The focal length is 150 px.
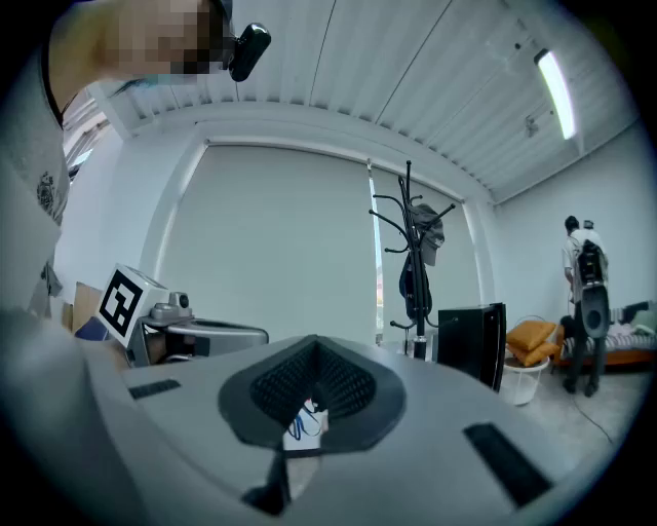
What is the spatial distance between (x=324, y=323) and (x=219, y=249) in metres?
0.936

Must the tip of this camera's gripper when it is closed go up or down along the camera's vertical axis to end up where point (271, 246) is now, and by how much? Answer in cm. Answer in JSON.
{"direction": "up", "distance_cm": 16.9}

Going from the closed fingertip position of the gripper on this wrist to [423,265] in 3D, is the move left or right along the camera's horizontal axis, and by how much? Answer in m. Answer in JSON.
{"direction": "right", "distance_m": 0.427}

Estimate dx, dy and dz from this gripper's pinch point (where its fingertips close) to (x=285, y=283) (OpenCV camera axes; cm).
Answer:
(-24.8, 9.5, 95.9)

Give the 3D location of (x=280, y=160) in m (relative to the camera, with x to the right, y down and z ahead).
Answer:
(-0.389, -0.952, 1.280)

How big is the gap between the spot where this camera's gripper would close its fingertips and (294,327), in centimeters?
101.1

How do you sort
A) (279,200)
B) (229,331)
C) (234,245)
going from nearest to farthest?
(229,331)
(234,245)
(279,200)

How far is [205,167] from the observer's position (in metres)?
1.095

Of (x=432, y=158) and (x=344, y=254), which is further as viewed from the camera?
(x=432, y=158)

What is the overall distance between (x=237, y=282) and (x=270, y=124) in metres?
1.516

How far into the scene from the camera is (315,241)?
1.184 m

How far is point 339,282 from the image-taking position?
1.158m

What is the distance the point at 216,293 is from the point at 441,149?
287.9 cm

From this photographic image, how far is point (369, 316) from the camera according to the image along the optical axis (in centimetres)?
114.9

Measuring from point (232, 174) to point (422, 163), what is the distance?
2.108 meters

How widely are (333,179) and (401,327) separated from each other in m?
1.343

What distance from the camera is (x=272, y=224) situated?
1.134 meters

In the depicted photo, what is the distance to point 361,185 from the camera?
4.676 ft

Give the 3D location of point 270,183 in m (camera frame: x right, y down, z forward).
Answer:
(-0.441, -0.672, 1.205)

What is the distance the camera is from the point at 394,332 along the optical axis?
1.154 meters

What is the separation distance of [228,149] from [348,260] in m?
1.574

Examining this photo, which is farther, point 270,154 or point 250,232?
point 270,154

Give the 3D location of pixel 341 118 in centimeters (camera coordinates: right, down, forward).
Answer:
(19.9, -148.4, 125.8)

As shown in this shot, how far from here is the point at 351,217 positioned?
1309 mm

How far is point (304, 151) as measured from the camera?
4.491ft

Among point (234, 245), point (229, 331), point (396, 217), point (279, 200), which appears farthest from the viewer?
point (396, 217)

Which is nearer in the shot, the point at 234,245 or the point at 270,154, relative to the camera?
the point at 234,245
